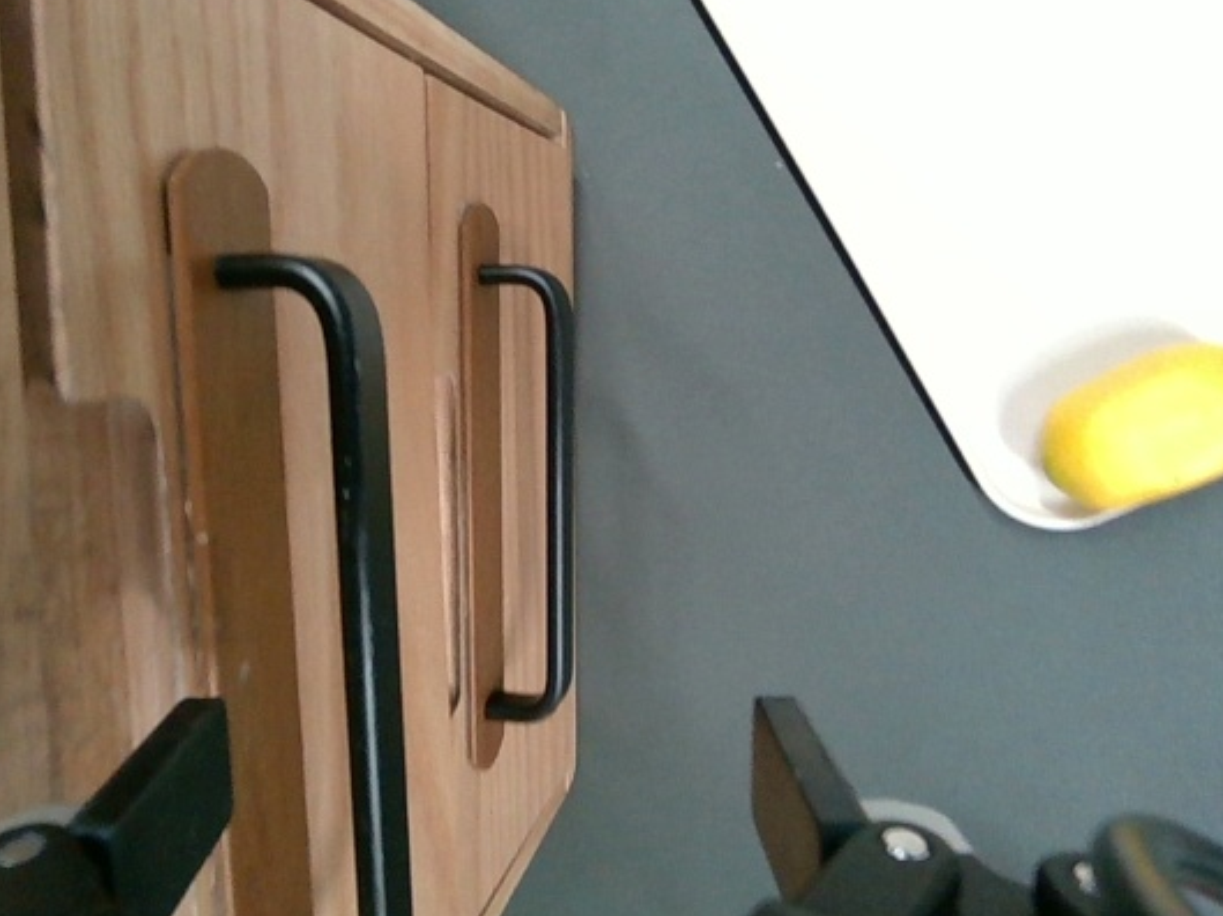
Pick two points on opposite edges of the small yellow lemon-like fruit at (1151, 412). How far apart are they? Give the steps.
Physical size ≈ 5.2 cm
Opposite edges: (1132, 361), (1181, 491)
Apparent size = √((1181 − 1132)² + (491 − 361)²) = 139 px
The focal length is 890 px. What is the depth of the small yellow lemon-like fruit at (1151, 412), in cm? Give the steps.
Distance from the camera = focal length × physical size / apparent size = 890 × 5.2 / 139 = 33.3 cm
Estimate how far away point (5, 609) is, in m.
0.139
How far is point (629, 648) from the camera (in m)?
0.463
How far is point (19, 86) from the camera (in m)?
0.139
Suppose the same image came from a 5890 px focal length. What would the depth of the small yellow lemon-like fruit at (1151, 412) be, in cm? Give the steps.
Distance from the camera = focal length × physical size / apparent size = 5890 × 5.2 / 139 = 220.3 cm
